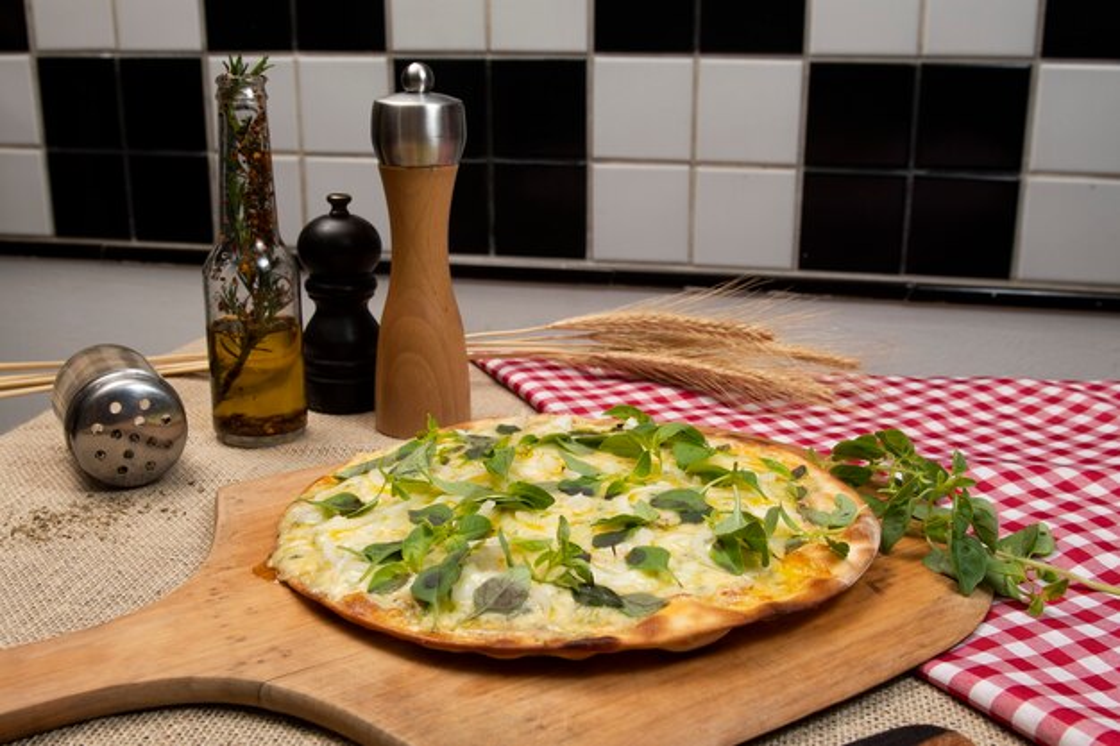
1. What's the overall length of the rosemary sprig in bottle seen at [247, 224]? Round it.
~8 inches
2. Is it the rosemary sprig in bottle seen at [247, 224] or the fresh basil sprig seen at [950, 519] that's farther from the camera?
The rosemary sprig in bottle
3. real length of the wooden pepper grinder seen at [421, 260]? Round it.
~9 inches
